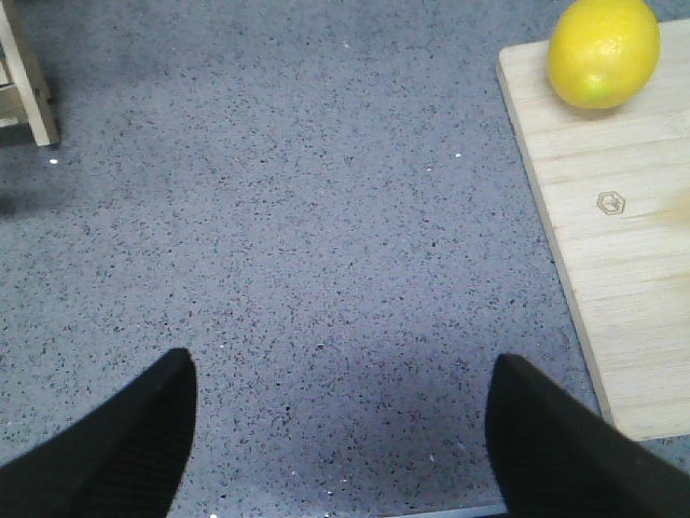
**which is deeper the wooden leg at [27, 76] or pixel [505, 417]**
The wooden leg at [27, 76]

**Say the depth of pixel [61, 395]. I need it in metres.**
0.342 m

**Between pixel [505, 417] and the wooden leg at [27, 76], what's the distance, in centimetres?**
41.6 cm

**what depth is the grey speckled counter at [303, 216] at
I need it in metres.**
0.378 m

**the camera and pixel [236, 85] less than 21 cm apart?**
Nope

